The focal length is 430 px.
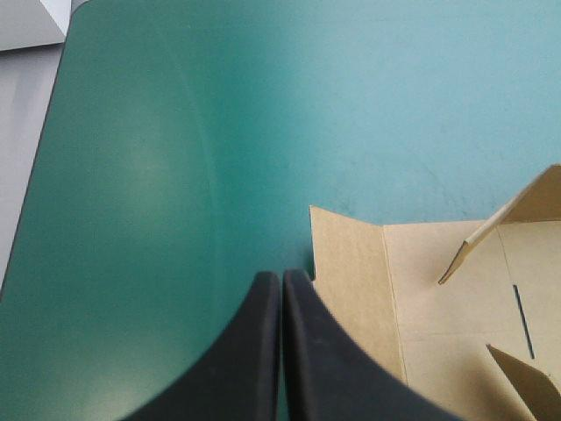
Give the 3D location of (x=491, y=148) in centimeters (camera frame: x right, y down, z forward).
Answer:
(19.9, -3.7, 40.6)

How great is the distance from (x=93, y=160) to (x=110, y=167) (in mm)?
18

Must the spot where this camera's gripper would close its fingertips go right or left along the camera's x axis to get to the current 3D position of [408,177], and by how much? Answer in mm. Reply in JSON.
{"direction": "right", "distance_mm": 120}

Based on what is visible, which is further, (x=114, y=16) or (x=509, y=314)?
(x=114, y=16)

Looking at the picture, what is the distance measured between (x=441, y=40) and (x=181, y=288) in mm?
354

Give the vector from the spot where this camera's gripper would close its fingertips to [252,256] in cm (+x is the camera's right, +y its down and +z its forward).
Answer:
(-2.3, 2.8, 26.2)

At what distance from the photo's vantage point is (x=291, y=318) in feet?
0.299

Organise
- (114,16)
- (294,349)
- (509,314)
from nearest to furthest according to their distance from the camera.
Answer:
(294,349)
(509,314)
(114,16)

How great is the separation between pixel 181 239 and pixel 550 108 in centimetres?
36.7

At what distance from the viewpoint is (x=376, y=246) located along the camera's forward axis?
0.368 m

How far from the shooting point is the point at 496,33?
448 millimetres

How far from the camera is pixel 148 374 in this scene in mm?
353

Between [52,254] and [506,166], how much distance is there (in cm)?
41.8

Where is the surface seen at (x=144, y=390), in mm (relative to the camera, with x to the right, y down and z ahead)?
(-106, 161, 349)

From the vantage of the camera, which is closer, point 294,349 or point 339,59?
point 294,349

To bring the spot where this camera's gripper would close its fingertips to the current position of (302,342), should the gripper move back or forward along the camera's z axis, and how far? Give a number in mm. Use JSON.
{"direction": "back", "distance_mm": 39}

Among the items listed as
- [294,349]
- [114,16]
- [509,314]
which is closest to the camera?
[294,349]

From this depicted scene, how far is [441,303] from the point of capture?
355mm

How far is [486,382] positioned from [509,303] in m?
0.064

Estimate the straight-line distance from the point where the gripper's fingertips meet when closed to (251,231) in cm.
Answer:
27.1

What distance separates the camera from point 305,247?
382 mm

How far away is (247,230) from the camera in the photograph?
0.390 m

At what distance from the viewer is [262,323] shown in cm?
8.8

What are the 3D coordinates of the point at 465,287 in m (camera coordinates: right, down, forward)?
(0.155, 0.081, 0.359)

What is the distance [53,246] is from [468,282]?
36.2cm

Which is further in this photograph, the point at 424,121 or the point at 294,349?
the point at 424,121

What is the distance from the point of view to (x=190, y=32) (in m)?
0.470
